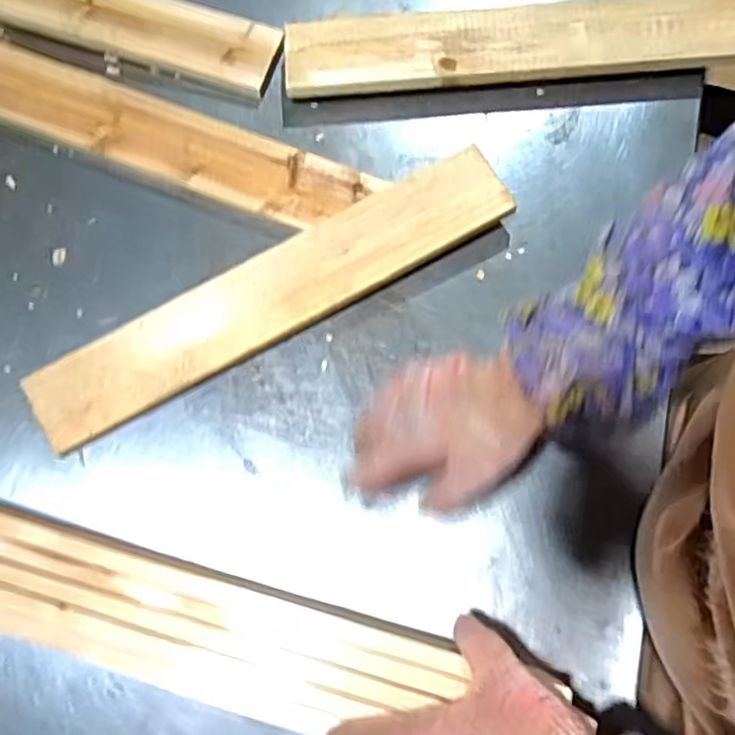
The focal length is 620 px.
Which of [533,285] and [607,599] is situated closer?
[607,599]

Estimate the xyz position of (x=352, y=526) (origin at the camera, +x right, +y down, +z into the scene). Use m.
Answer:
(-0.013, 0.138, 0.544)

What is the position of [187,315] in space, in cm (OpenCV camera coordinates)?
(-16.2, -4.7, 56.1)

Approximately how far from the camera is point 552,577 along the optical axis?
50.9 centimetres

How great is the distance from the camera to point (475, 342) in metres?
0.581

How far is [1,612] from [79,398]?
18.6 cm

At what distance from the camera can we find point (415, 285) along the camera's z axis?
0.591m

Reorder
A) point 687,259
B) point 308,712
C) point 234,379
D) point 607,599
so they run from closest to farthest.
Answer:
point 687,259
point 308,712
point 607,599
point 234,379

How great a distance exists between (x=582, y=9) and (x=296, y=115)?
31.4 cm

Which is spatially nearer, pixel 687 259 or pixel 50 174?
pixel 687 259

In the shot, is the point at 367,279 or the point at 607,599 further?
the point at 367,279

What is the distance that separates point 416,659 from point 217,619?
140 mm

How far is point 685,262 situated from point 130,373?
445 mm

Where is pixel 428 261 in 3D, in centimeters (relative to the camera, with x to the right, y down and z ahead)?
(5.7, -9.9, 58.3)

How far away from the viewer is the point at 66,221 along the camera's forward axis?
619 millimetres

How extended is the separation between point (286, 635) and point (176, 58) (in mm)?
575

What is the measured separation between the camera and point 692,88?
0.641 meters

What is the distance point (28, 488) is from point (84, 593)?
0.151 meters

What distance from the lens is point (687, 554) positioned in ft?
1.163

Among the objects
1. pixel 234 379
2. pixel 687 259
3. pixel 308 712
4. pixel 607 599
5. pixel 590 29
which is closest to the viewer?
pixel 687 259

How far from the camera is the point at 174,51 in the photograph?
656mm

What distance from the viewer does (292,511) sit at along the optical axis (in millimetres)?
547

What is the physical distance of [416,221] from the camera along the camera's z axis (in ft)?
1.882
